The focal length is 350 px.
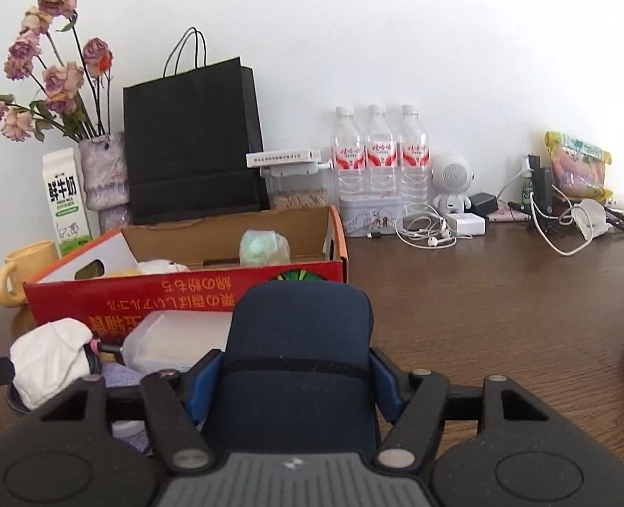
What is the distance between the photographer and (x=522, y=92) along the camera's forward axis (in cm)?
60.9

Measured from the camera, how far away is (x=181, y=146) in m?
0.579

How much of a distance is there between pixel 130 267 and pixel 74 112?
33.9cm

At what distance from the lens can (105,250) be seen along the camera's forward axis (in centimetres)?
43.4

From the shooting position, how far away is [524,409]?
0.072 meters

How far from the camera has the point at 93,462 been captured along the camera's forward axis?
0.045m

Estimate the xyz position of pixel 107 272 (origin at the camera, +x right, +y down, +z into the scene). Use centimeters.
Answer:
(-28.2, 2.3, 42.6)

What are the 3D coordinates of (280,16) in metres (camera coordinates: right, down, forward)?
(-0.057, -0.484, 0.594)

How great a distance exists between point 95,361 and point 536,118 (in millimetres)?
866

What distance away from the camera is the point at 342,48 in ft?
2.006

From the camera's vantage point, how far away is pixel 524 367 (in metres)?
0.220

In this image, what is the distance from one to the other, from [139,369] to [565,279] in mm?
460

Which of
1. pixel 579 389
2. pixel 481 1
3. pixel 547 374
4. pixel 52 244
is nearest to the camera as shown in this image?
pixel 579 389

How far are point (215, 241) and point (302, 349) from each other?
404mm

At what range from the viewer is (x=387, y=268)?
437 millimetres

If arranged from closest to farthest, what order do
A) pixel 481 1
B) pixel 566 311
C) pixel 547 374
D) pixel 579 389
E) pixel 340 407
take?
1. pixel 340 407
2. pixel 579 389
3. pixel 547 374
4. pixel 566 311
5. pixel 481 1

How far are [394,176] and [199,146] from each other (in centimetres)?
35.8

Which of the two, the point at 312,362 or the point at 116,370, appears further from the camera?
the point at 116,370

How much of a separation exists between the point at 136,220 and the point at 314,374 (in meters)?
0.629

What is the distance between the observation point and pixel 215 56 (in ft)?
2.045

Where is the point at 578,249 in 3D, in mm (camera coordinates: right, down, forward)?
(408, -12, 421)

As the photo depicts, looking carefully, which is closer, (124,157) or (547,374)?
(547,374)
